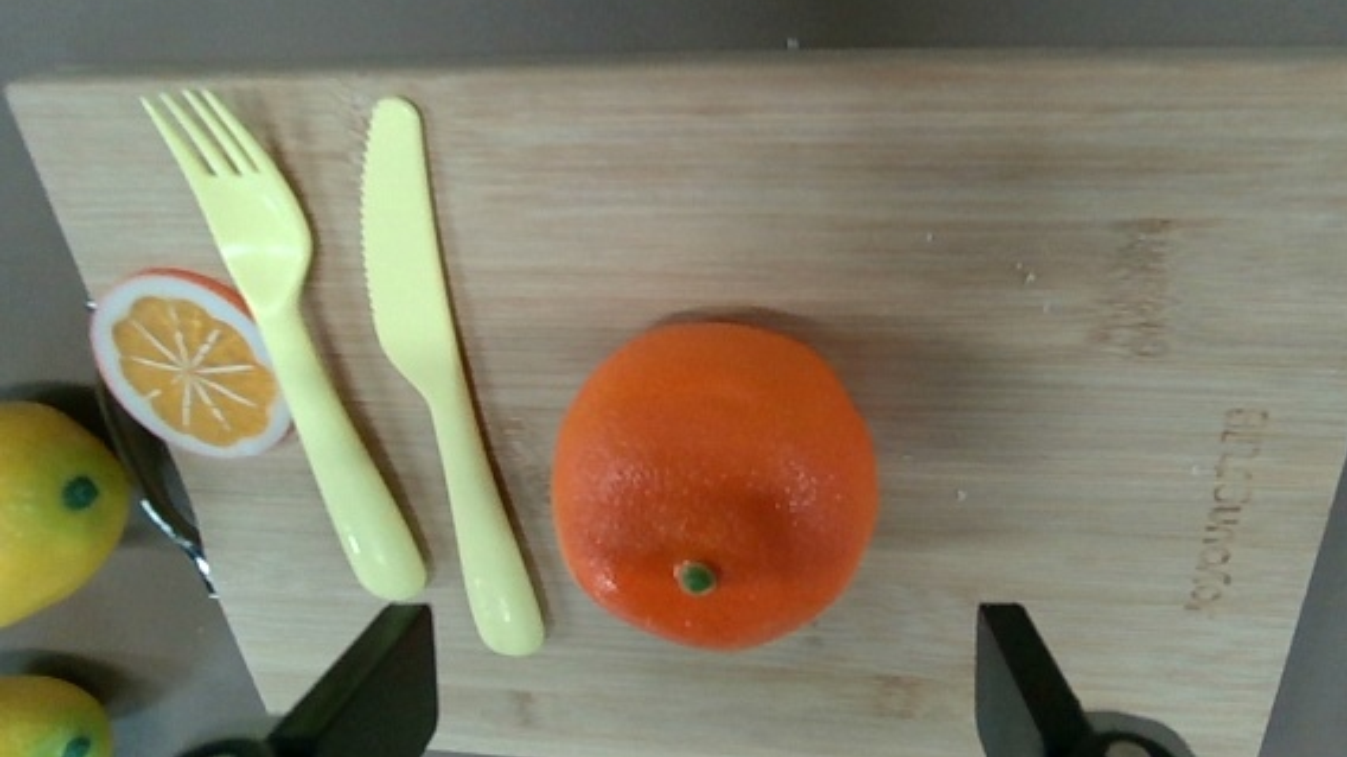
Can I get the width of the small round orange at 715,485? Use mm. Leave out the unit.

73

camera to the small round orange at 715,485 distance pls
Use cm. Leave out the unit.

18.7

